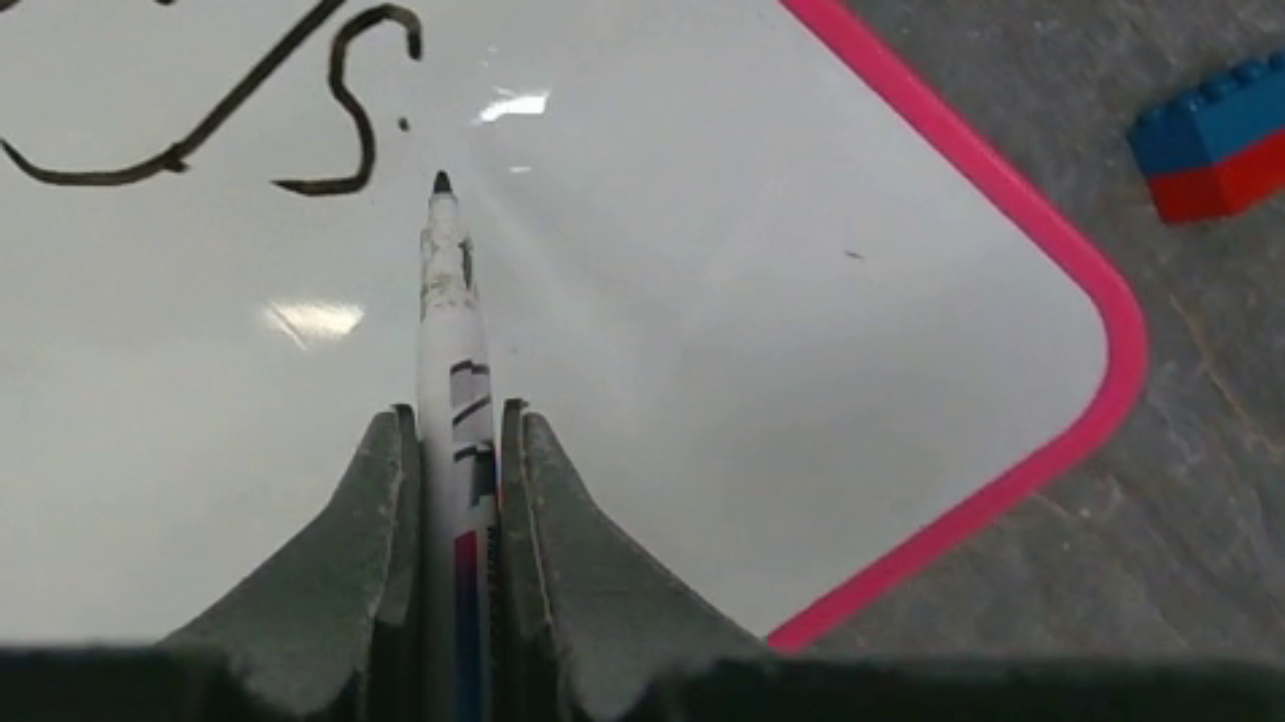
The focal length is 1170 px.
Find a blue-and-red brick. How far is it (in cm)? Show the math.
Position in the image: (1254, 127)
Edges: (1213, 78), (1271, 193)
Size in the image = sqrt((1271 - 1213)^2 + (193 - 78)^2) = 129 px
Physical size: about 4.6 cm
Distance from the camera = focal length * physical size / size in the image = 1170 * 4.6 / 129 = 41.7 cm
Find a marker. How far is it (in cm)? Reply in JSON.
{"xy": [451, 335], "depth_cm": 15.3}
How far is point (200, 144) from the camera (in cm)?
21.2
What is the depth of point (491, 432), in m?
0.130
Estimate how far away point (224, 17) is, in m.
0.201
